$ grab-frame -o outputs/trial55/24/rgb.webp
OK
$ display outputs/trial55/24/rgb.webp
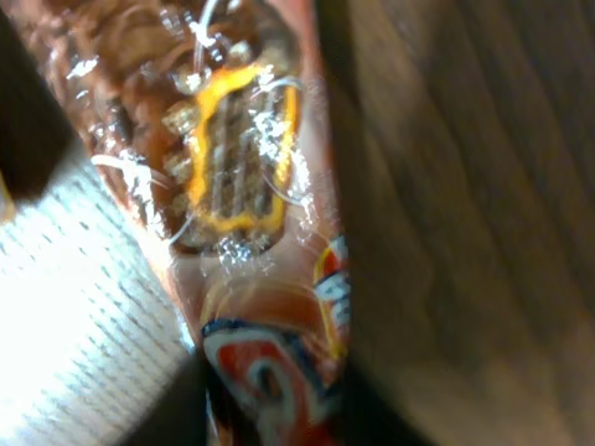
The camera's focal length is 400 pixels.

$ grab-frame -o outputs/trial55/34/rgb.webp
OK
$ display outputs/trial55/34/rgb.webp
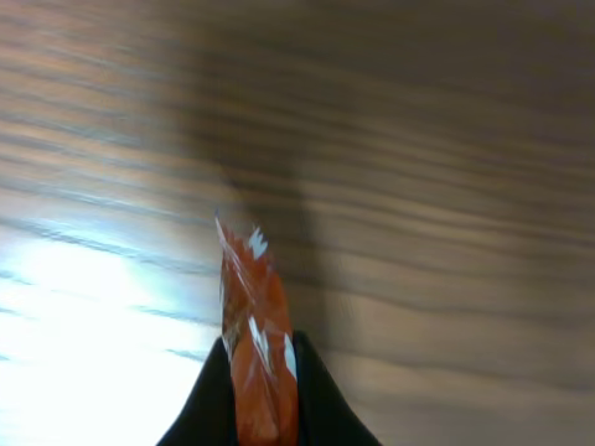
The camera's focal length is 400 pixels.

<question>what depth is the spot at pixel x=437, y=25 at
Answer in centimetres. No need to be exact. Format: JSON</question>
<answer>{"value_cm": 14}</answer>
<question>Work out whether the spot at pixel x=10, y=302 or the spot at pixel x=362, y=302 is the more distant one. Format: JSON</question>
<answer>{"value": "spot at pixel x=362, y=302"}</answer>
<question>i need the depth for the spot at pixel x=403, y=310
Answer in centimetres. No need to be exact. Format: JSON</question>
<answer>{"value_cm": 17}</answer>
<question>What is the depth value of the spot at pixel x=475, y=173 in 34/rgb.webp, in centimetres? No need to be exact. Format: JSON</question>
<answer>{"value_cm": 16}</answer>
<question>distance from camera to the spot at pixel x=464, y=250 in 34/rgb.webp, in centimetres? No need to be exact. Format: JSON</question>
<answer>{"value_cm": 17}</answer>
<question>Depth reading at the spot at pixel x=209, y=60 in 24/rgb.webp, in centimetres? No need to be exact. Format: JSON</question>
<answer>{"value_cm": 6}</answer>
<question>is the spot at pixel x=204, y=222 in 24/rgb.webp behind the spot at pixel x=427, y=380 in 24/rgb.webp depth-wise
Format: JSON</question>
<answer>{"value": false}</answer>
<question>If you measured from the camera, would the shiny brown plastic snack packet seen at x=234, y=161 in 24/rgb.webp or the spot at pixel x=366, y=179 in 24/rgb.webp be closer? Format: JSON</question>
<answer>{"value": "shiny brown plastic snack packet seen at x=234, y=161 in 24/rgb.webp"}</answer>
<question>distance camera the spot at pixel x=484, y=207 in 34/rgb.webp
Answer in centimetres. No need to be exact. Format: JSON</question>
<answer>{"value_cm": 17}</answer>
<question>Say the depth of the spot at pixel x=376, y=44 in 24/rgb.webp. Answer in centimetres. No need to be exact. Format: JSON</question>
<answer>{"value_cm": 8}</answer>
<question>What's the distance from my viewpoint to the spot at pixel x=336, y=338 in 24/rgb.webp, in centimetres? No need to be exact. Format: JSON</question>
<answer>{"value_cm": 7}</answer>
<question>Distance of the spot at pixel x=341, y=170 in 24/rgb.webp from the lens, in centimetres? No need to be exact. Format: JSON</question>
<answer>{"value_cm": 9}</answer>
